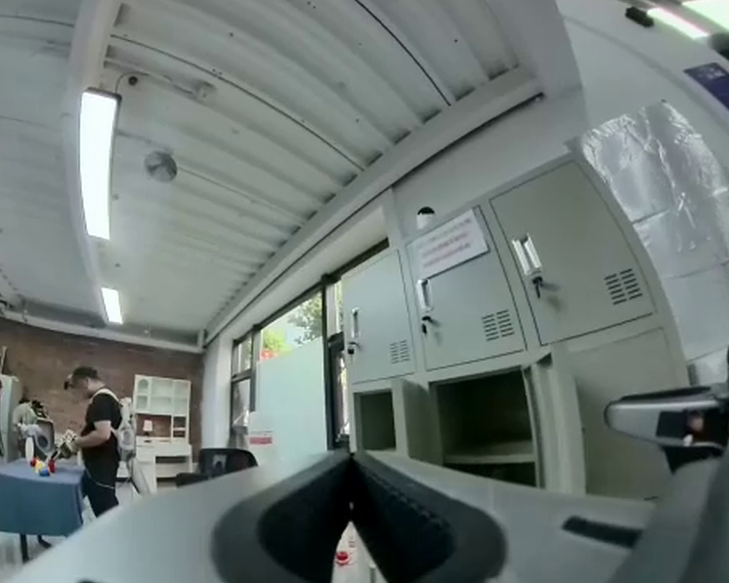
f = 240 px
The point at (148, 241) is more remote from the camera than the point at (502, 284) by 1.35 m.
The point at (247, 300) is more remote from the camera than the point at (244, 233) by 0.72 m.
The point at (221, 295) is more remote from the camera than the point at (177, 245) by 1.00 m.
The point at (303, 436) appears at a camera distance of 2.05 m.
